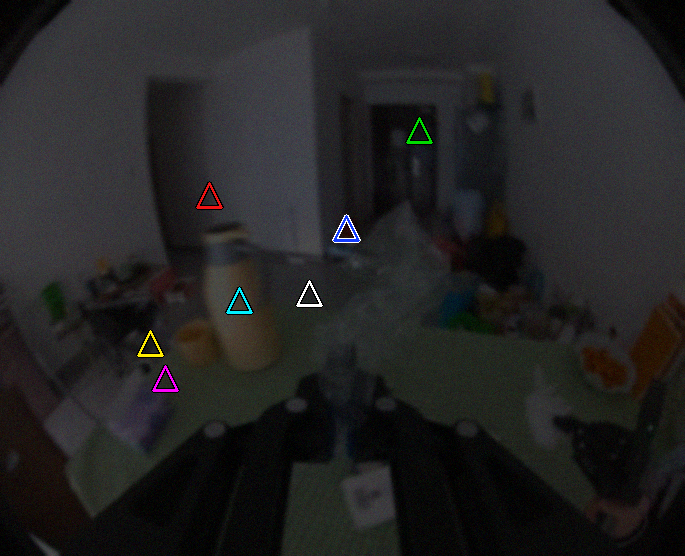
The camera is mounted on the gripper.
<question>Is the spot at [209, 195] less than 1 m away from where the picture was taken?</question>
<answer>no</answer>
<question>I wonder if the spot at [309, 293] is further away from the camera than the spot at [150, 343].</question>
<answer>yes</answer>
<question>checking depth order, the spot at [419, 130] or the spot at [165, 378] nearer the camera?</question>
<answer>spot at [165, 378]</answer>
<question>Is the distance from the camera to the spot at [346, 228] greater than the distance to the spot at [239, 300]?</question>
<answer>yes</answer>
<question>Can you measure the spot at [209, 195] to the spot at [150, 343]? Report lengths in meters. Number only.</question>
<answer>2.24</answer>
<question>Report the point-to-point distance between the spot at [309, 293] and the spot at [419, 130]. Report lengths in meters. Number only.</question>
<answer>3.54</answer>
